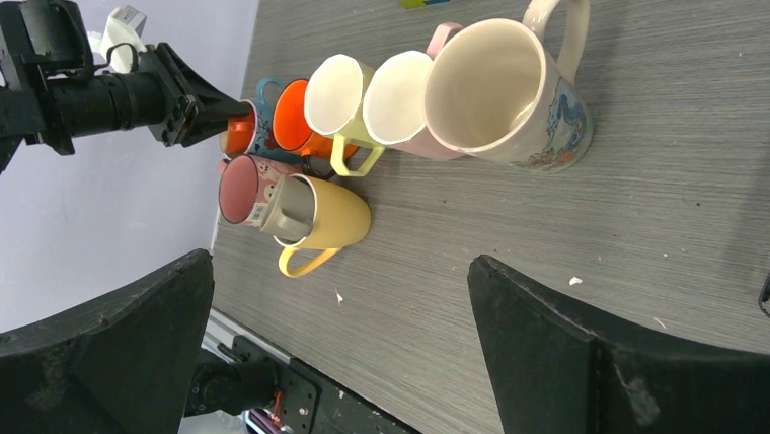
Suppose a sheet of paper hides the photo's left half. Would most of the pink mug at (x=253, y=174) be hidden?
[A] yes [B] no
[A]
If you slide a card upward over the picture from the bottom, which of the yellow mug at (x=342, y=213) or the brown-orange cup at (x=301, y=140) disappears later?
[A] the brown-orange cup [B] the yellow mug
[A]
